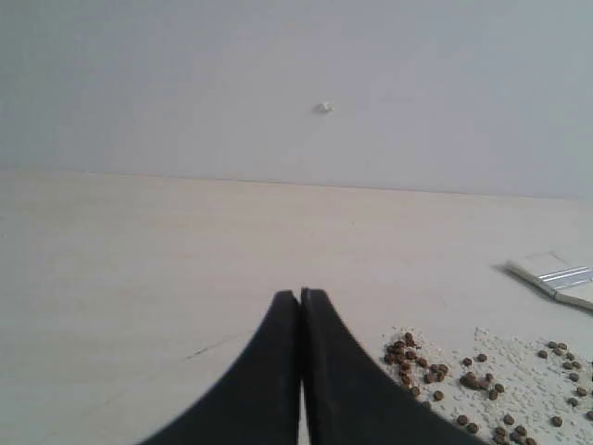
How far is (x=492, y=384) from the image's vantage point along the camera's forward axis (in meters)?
0.364

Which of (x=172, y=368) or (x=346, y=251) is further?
(x=346, y=251)

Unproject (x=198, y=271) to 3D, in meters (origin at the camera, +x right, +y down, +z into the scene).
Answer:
(-0.100, 0.072, 0.474)

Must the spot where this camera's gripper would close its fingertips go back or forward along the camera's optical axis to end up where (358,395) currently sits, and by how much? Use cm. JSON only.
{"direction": "back", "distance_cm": 4.9}

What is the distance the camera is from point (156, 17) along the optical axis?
560 mm

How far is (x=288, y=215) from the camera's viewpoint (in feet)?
2.004

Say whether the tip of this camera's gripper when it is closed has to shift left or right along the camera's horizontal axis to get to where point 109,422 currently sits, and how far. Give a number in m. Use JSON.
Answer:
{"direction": "left", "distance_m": 0.125}

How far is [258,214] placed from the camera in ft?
1.968

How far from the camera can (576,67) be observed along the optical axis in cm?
69.1

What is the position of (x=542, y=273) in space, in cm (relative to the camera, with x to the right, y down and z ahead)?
(29.1, 8.5, 54.1)

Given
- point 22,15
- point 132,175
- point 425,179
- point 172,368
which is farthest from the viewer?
point 425,179

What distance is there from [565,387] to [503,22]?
0.481 meters

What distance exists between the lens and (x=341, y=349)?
0.280 ft

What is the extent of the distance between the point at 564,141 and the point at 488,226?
236mm

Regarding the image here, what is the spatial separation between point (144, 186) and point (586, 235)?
637 mm

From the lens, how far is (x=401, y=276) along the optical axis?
508 mm

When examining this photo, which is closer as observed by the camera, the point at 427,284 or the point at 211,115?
the point at 427,284

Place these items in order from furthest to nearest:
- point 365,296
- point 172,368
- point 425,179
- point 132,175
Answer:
point 425,179 > point 132,175 > point 365,296 > point 172,368

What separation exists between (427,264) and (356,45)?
0.305 metres

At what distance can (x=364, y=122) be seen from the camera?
2.227ft

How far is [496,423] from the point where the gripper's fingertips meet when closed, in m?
0.280

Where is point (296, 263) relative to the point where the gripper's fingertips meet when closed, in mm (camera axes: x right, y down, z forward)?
(0, 37, 385)

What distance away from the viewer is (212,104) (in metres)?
0.626

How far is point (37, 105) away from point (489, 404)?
23.77 inches

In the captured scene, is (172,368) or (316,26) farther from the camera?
(316,26)

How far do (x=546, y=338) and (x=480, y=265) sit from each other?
0.129 m

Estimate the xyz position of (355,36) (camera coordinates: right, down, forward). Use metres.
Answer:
(0.081, -0.221, 0.612)
